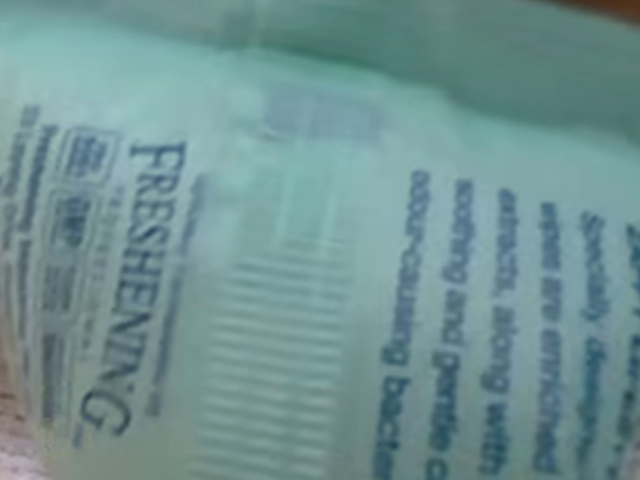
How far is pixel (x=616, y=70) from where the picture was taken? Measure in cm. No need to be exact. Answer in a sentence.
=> In this image, the depth of pixel (x=616, y=70) is roughly 9cm.
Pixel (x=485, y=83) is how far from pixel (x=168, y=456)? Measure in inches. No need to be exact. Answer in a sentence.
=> In the real scene, pixel (x=168, y=456) and pixel (x=485, y=83) are separated by 2in, point to point.
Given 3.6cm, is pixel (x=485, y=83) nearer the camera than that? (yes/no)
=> no
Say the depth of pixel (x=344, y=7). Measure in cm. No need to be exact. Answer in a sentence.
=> The camera is separated from pixel (x=344, y=7) by 8cm.
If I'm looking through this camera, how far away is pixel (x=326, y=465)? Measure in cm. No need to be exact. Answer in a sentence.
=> From where the picture was taken, pixel (x=326, y=465) is about 6cm away.
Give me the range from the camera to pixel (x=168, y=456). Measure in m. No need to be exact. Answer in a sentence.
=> Pixel (x=168, y=456) sits 0.06m from the camera.
